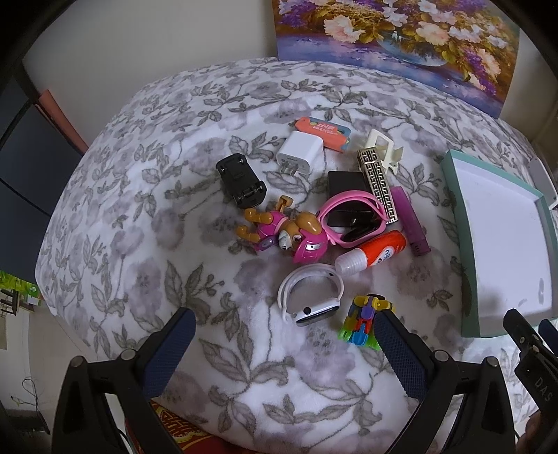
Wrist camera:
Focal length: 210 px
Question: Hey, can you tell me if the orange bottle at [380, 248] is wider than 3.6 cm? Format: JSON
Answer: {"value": false}

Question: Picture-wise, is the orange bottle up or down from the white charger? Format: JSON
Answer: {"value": "down"}

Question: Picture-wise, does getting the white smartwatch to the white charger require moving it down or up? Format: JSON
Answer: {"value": "up"}

